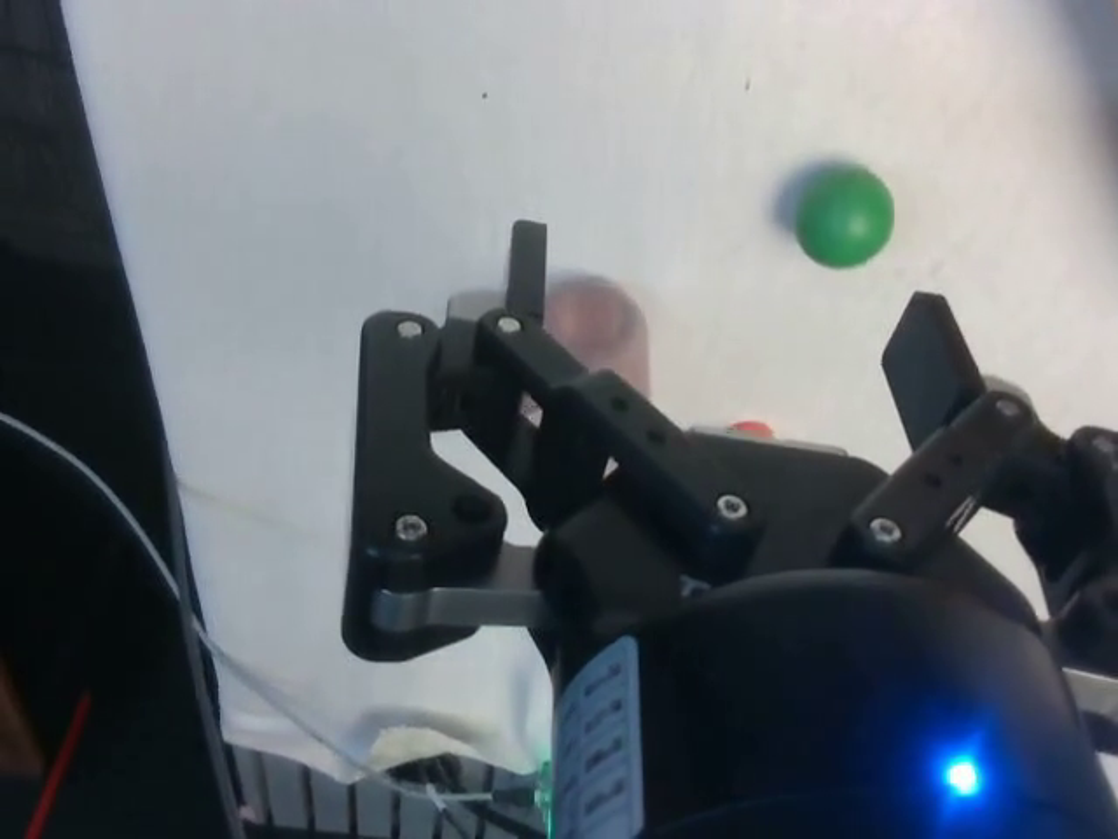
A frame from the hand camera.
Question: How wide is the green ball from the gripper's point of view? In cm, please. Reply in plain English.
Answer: Around 4.1 cm across.

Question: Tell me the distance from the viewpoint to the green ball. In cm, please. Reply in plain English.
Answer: About 45.8 cm from the camera.

